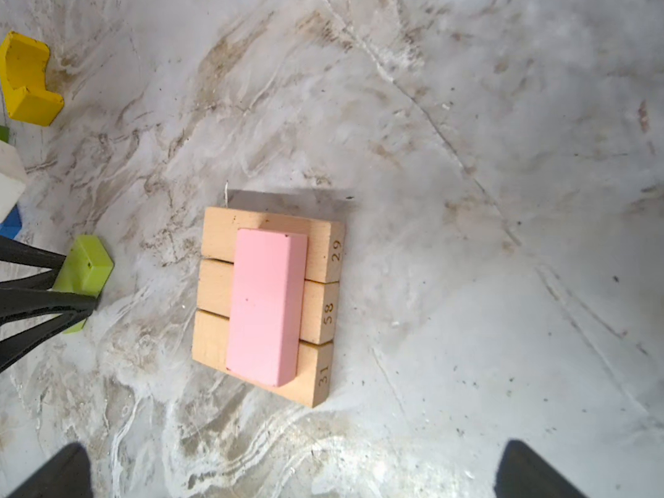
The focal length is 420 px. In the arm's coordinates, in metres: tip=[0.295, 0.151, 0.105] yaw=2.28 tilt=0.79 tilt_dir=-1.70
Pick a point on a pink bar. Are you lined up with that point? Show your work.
Pink bar: at (265, 303)
Spot straight below the gripper: (416, 375)
Offset right in the picture ≈ -0.052 m
Offset up in the picture ≈ 0.028 m
Picture right, in the arm's axes = (cos(yaw), sin(yaw)) = (cos(2.28), sin(2.28)) = (-0.651, 0.759)
Picture up, in the arm's axes = (-sin(yaw), cos(yaw)) = (-0.759, -0.651)
Move = offset right × picture right + offset up × picture up = -0.052 × (-0.651, 0.759) + 0.028 × (-0.759, -0.651) = (0.013, -0.058) m
New position = tip + move = (0.295, 0.151) + (0.013, -0.058) = (0.308, 0.093) m
Distance to move = √(0.013² + (-0.058)²) = 0.059 m
Lined up (within 0.02 m)? 0.059 ≥ 0.02, so no
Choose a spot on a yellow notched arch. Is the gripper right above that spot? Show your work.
Yellow notched arch: at (24, 80)
Spot straight below the gripper: (416, 375)
Offset right in the picture ≈ -0.291 m
Offset up in the picture ≈ 0.177 m
Picture right, in the arm's axes = (cos(yaw), sin(yaw)) = (cos(2.28), sin(2.28)) = (-0.651, 0.759)
Picture up, in the arm's axes = (-sin(yaw), cos(yaw)) = (-0.759, -0.651)
Move = offset right × picture right + offset up × picture up = -0.291 × (-0.651, 0.759) + 0.177 × (-0.759, -0.651) = (0.055, -0.336) m
New position = tip + move = (0.295, 0.151) + (0.055, -0.336) = (0.350, -0.185) m
Distance to move = √(0.055² + (-0.336)²) = 0.340 m
Lined up (within 0.02 m)? 0.340 ≥ 0.02, so no
